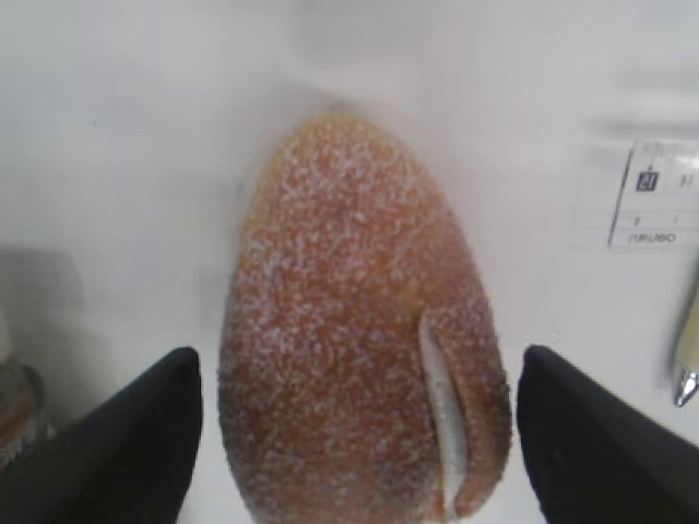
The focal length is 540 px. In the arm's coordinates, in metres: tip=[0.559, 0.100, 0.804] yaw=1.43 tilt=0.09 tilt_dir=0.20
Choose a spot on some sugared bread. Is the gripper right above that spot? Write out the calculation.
Sugared bread: pixel (351, 328)
Going straight down, the gripper lands at: (360, 386)
Error right in the image ≈ -0.003 m
Error up in the image ≈ 0.026 m
Image right, in the arm's axes = (cos(yaw), sin(yaw)) = (cos(1.43), sin(1.43)) = (0.140, 0.990)
Image up, in the arm's axes = (-sin(yaw), cos(yaw)) = (-0.990, 0.140)
Move = error right × image right + error up × image up = -0.003 × (0.140, 0.990) + 0.026 × (-0.990, 0.140) = (-0.026, 0.001) m
Target = tip + move = (0.559, 0.100) + (-0.026, 0.001) = (0.533, 0.101) m
Distance to move = √((-0.026)² + 0.001²) = 0.026 m
Lined up (within 0.02 m)? 0.026 ≥ 0.02, so no
